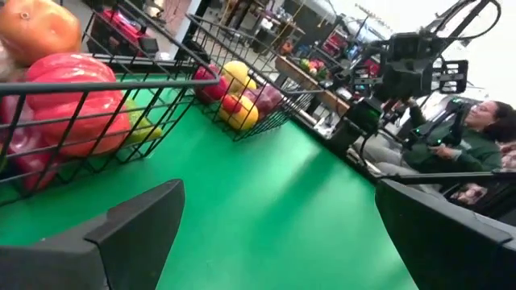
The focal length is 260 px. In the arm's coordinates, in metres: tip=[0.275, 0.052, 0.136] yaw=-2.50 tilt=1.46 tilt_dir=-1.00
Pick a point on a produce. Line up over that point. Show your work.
Produce: at (239, 113)
Where the gripper would land: below the picture
Offset right in the picture ~ 0.006 m
Offset up in the picture ~ 0.329 m
Picture right, in the arm's axes = (cos(yaw), sin(yaw)) = (cos(-2.50), sin(-2.50)) = (-0.801, -0.598)
Picture up, in the arm's axes = (-sin(yaw), cos(yaw)) = (0.598, -0.801)
Move = offset right * picture right + offset up * picture up = 0.006 * (-0.801, -0.598) + 0.329 * (0.598, -0.801) = (0.192, -0.267) m
Goal = tip + move = (0.275, 0.052) + (0.192, -0.267) = (0.467, -0.215) m
Distance to move = sqrt(0.192**2 + (-0.267)**2) = 0.329 m
Lined up before moving (within 0.02 m)? 0.329 >= 0.02, so no
